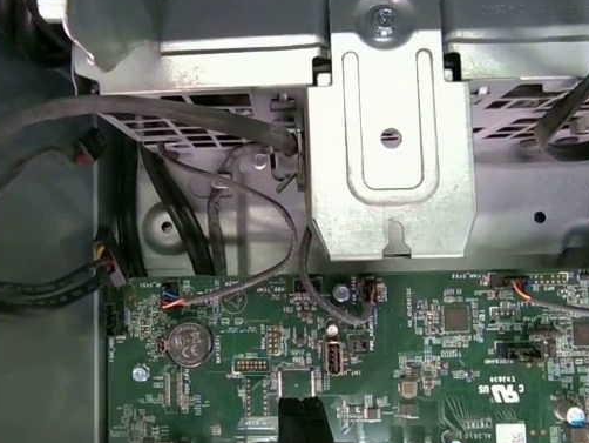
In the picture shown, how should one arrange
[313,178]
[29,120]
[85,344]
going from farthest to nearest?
[85,344] → [313,178] → [29,120]

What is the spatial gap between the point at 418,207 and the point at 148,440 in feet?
0.544

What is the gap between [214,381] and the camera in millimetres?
214

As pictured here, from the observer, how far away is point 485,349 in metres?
0.218

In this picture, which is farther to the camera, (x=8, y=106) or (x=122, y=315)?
(x=122, y=315)

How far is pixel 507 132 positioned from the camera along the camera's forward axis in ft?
0.708

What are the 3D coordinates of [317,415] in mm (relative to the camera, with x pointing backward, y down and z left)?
(-130, 54, -6)

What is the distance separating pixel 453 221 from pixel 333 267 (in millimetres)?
92

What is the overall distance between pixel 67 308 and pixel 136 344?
4.3cm

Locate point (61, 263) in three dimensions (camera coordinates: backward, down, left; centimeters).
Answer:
(-17.5, 1.6, 9.1)

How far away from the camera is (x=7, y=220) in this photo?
14.1cm

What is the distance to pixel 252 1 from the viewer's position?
0.465 ft

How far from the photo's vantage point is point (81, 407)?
19.3 centimetres

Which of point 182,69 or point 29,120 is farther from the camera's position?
point 182,69

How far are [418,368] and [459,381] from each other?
20 millimetres

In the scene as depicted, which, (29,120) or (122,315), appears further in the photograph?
(122,315)

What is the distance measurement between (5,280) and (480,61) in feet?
0.526

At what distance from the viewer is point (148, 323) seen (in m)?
0.215

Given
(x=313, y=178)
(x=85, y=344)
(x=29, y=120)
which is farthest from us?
(x=85, y=344)

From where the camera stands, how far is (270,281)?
0.218 metres

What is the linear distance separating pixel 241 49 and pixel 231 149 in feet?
0.290

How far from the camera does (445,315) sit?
0.218 metres

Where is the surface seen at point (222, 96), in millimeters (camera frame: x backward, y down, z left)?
(-151, -41, 24)
